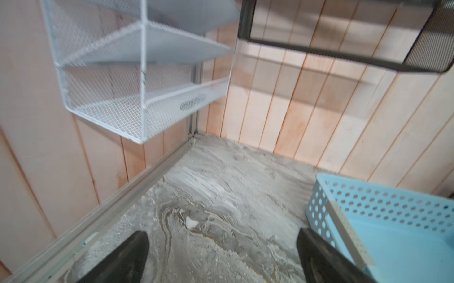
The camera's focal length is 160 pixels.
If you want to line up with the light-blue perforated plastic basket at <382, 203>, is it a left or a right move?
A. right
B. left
A.
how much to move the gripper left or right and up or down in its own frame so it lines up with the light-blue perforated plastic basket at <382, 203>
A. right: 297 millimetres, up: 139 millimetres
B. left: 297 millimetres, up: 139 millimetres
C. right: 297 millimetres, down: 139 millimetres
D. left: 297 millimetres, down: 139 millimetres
C.
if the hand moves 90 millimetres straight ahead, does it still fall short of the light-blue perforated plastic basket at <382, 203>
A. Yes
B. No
A.
